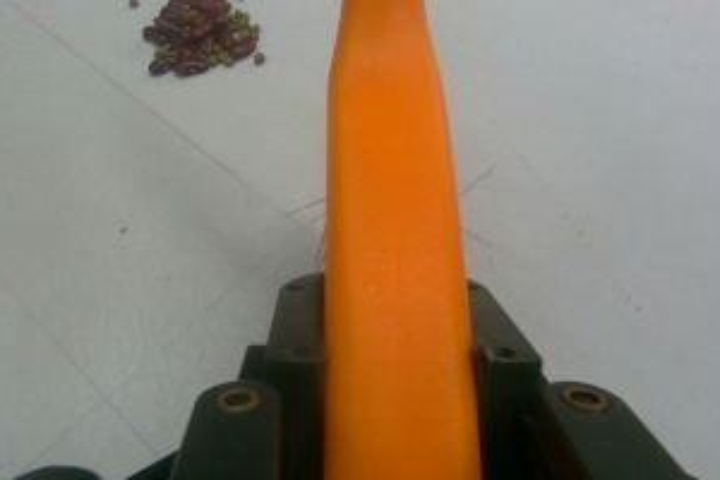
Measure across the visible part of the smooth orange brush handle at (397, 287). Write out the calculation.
Real size ≈ 2.2 cm
Edges: (327, 290), (464, 286)
Size in pixels = √((464 − 327)² + (290 − 286)²) = 137 px
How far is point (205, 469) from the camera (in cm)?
5.8
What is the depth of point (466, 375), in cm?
7.7
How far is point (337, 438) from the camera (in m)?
0.074
